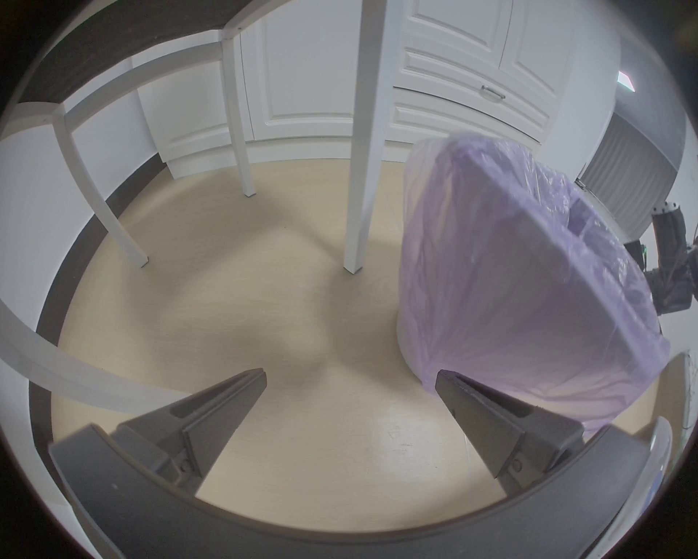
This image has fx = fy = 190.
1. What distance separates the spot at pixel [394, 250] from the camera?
36.8 cm.
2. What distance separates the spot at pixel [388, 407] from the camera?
21.1 cm.
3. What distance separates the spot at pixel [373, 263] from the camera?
34.5 cm.
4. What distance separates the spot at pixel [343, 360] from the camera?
24.3 cm.
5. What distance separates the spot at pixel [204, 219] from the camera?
39.5 cm.
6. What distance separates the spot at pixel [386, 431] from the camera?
19.3 cm.
